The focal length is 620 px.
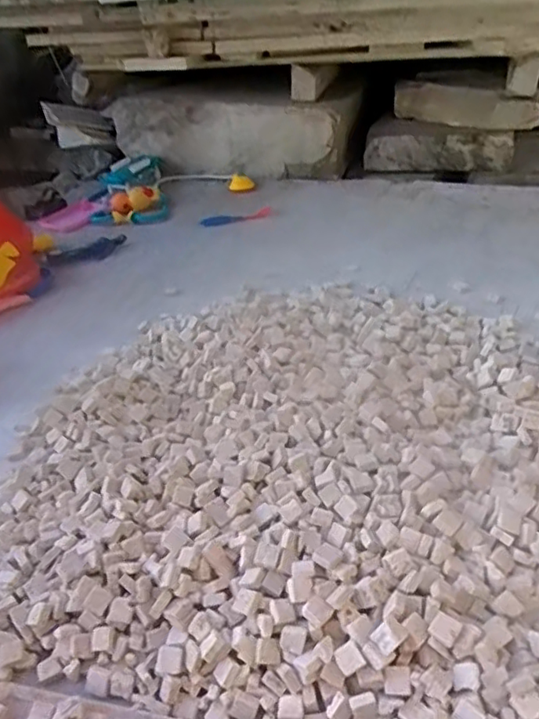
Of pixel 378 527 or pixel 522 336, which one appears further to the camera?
pixel 522 336

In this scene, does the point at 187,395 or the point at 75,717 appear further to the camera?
the point at 187,395

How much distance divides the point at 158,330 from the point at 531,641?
0.51 metres

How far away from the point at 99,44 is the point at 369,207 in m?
0.53

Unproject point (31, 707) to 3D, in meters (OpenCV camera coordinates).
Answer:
(-0.154, 0.225, 0.398)

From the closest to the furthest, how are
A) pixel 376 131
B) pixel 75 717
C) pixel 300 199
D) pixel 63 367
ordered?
pixel 75 717, pixel 63 367, pixel 300 199, pixel 376 131

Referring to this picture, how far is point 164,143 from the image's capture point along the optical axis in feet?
3.81

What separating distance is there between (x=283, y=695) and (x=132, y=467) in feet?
0.78

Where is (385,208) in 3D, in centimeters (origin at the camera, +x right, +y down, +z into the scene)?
(18.5, -23.9, 97.9)

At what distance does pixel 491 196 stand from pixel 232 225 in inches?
16.59

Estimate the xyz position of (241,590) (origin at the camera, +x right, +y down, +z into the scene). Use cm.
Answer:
(-1.9, 15.9, 42.2)

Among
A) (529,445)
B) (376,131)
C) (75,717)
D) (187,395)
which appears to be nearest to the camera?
(75,717)

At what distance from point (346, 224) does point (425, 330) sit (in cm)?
34.0

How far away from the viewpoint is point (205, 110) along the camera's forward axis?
1.12 metres

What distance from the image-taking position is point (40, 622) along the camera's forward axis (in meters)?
0.44

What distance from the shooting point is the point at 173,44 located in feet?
3.33

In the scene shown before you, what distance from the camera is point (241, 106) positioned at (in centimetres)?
110.4

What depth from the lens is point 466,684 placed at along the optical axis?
1.184 ft

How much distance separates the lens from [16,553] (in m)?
0.50

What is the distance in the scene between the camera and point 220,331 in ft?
2.28

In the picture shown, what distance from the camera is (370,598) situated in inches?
15.71

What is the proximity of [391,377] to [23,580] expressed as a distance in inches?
14.01

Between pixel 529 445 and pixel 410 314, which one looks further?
pixel 410 314
